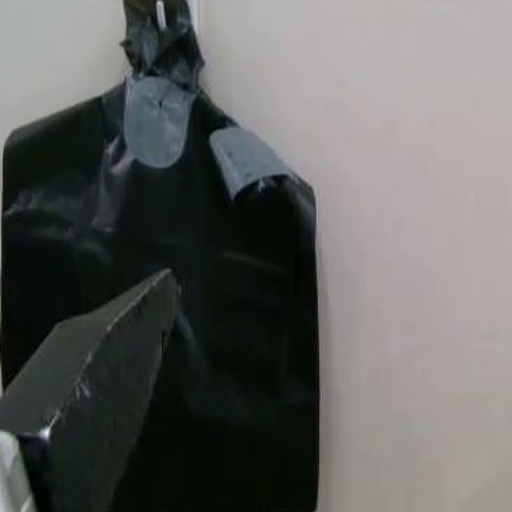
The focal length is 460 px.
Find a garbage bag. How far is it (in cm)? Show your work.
Position in the image: (138, 182)
Edges: (3, 254), (314, 254)
Apparent span = 314 - 3 = 311 px
True span ≈ 32.0 cm
Distance = focal length * true span / apparent span = 460 * 32.0 / 311 = 47.3 cm
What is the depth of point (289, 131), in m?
0.495
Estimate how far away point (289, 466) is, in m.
0.504
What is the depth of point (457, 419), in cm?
53.8
